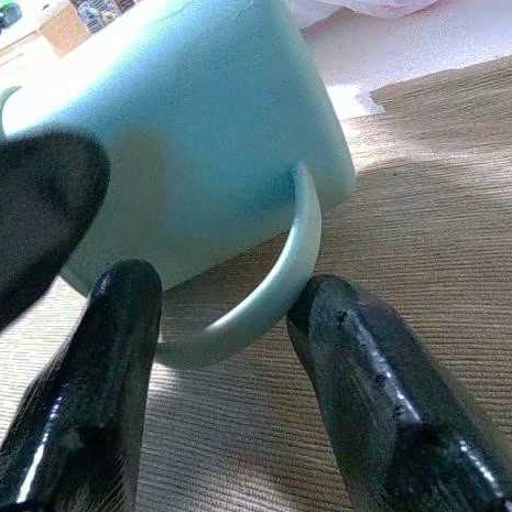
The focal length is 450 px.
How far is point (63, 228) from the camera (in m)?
0.082
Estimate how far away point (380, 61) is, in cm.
20.9
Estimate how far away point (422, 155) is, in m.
0.147
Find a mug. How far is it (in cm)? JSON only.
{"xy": [200, 94], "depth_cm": 9.7}
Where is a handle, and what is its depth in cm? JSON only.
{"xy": [248, 322], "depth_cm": 9.6}
